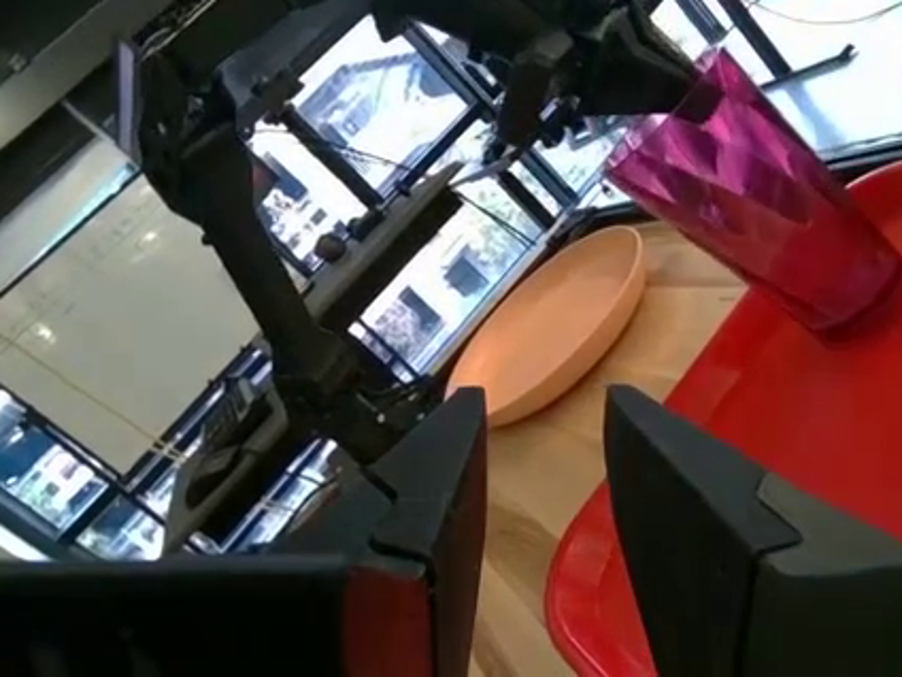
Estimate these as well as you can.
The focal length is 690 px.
* **the cup real width:** 0.070 m
* **the cup distance from lens:** 0.336 m
